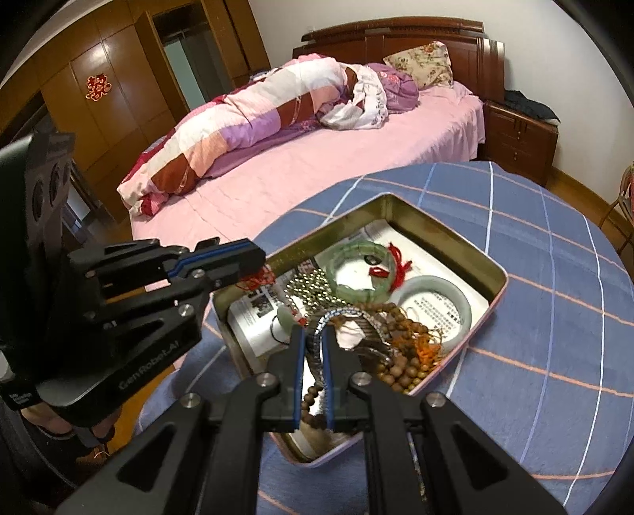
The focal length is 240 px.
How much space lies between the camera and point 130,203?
0.78 meters

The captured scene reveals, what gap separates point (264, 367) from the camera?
18.3cm

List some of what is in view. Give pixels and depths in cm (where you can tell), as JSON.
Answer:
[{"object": "gold bead chain", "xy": [313, 285]}, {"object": "round table", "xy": [554, 316]}, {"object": "rolled quilt", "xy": [245, 131], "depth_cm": 75.9}, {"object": "red knotted cord", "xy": [258, 279]}, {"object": "pale jade bangle", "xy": [435, 283]}, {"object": "silver metal band", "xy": [330, 314]}]

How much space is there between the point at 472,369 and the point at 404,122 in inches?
39.08

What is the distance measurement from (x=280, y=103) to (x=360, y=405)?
94.8 centimetres

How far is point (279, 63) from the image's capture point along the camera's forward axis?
2.19 meters

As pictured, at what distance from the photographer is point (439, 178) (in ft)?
0.92

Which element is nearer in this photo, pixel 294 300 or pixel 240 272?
pixel 240 272

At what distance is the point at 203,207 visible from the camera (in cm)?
69.3

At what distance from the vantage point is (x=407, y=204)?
0.21 m

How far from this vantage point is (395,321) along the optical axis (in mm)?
158

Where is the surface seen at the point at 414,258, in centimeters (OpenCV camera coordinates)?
(10.2, -1.2, 21.8)

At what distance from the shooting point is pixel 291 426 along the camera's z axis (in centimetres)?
6.4

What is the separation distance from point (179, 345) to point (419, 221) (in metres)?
0.21

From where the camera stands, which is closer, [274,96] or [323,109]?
[274,96]

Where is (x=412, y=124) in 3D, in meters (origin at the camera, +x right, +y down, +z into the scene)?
(0.419, -0.593, 0.787)

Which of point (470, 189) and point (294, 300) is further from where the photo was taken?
point (470, 189)

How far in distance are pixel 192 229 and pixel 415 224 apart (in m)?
0.61
